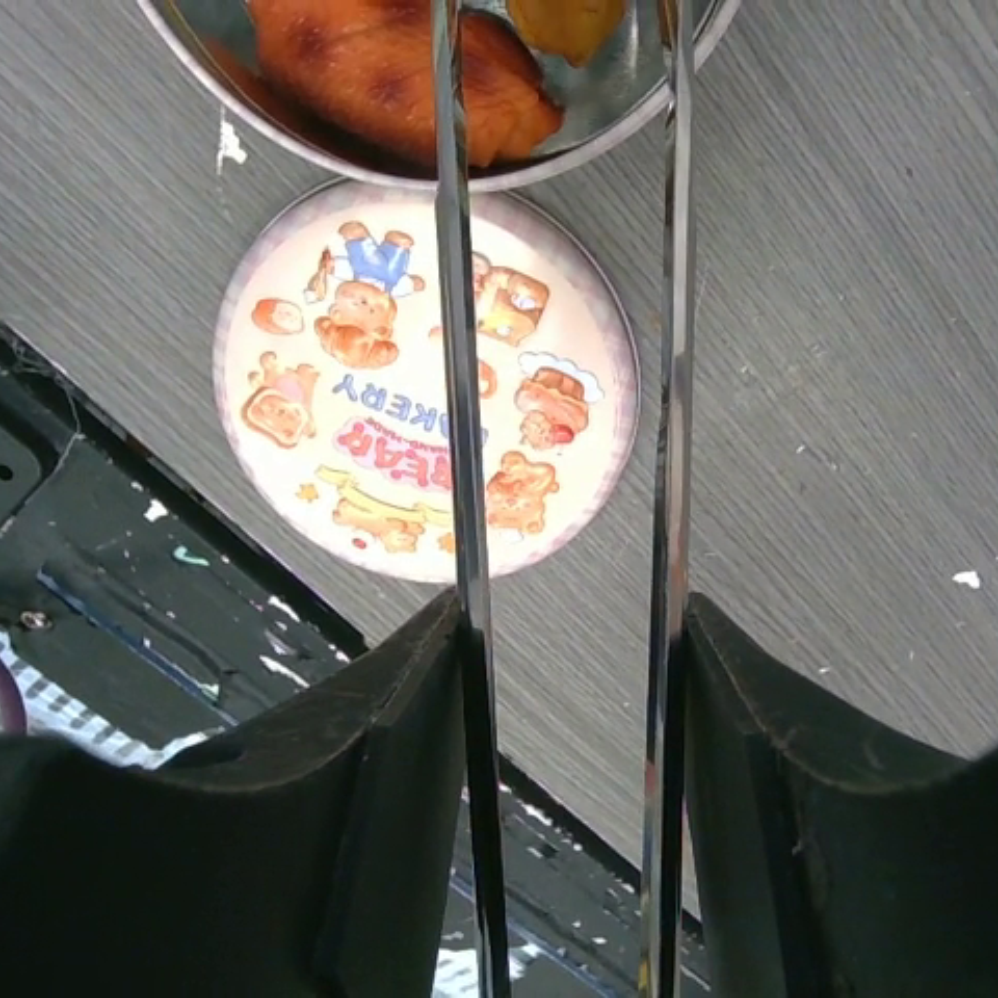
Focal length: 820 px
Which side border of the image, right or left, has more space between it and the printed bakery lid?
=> Right.
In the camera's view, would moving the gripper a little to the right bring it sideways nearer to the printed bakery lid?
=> No.
